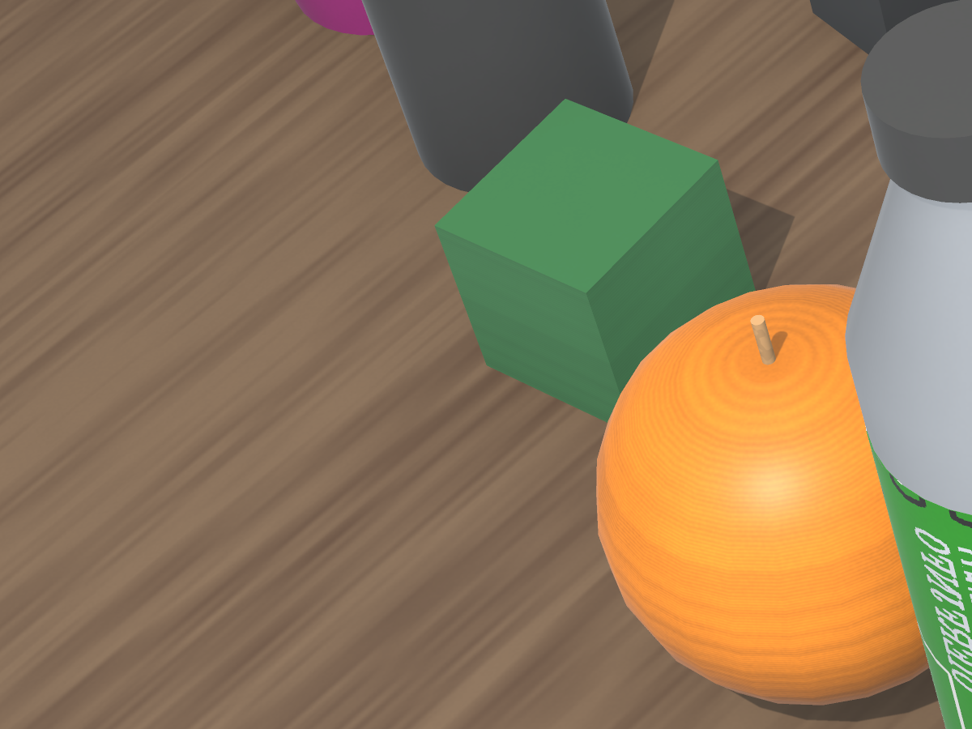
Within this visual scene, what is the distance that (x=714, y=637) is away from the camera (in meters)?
0.62

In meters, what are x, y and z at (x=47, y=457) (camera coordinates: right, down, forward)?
(-0.095, 0.020, 0.753)

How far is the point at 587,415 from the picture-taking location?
0.72 metres

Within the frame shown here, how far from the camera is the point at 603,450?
2.083 ft

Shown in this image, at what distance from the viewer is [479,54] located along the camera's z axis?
0.74m

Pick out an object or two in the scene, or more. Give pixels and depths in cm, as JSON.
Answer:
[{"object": "block", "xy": [590, 253], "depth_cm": 69.0}]

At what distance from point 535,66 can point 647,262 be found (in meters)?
0.07

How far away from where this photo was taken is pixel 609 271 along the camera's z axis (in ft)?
2.25

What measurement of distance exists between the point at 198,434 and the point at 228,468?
14 millimetres

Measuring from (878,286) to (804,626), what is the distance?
0.10 metres

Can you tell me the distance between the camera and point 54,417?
2.496ft

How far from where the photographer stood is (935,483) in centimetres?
53.6

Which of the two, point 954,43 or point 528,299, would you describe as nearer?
point 954,43

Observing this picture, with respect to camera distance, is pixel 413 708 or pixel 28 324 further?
pixel 28 324

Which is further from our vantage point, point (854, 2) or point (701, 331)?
point (854, 2)

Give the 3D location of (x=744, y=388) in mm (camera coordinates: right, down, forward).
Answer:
(46, 4, 612)

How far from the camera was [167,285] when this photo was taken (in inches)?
30.77

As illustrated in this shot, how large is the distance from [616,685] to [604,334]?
72 millimetres
